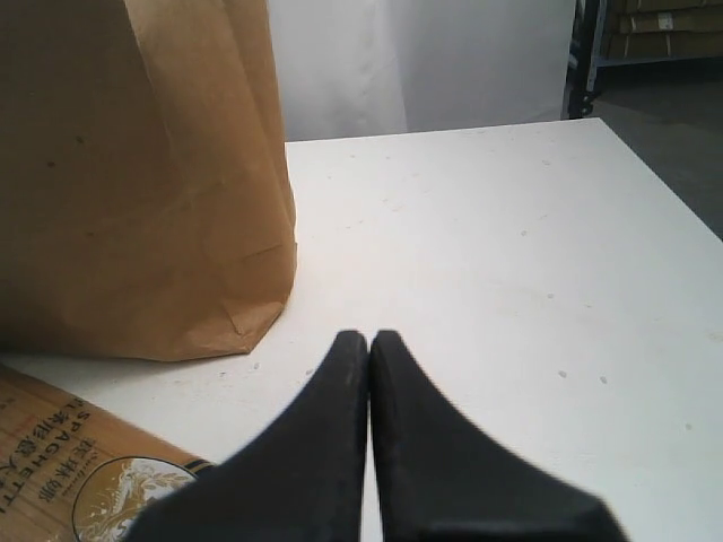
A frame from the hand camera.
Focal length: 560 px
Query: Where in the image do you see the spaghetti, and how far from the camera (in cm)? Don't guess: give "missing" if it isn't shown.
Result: [79, 475], 27.5 centimeters
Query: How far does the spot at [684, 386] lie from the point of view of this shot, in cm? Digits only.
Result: 33.4
